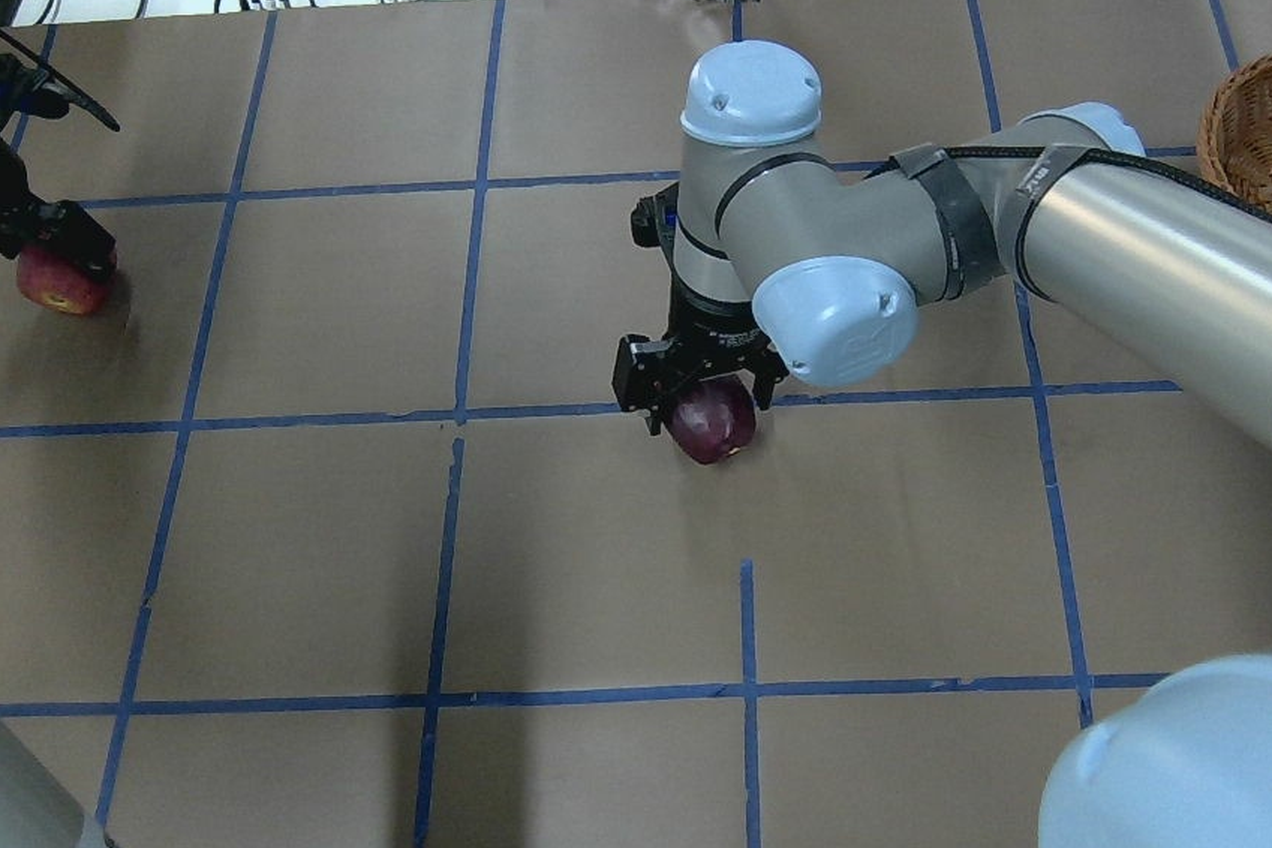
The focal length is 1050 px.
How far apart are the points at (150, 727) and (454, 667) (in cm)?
23.6
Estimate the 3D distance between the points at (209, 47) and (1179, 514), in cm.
104.3
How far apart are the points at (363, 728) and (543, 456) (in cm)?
25.1
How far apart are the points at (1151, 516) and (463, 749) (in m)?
0.558
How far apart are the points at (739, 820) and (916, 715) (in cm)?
14.9
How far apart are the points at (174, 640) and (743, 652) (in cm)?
45.2
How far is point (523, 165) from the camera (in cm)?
99.7
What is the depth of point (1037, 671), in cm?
77.7
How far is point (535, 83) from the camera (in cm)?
104.2
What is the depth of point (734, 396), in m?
0.817
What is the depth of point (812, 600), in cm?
81.0
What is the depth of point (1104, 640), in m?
0.790
